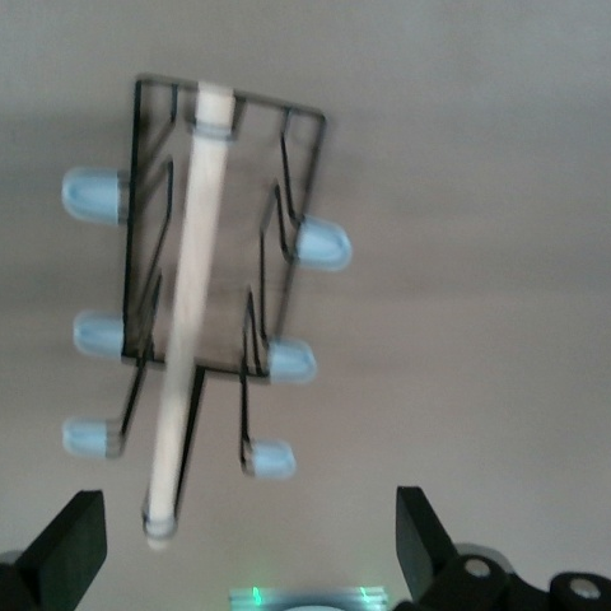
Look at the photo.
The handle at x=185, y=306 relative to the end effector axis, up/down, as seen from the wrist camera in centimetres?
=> up by 5.9
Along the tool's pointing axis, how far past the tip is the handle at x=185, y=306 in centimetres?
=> 6.4
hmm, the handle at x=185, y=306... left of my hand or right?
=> left
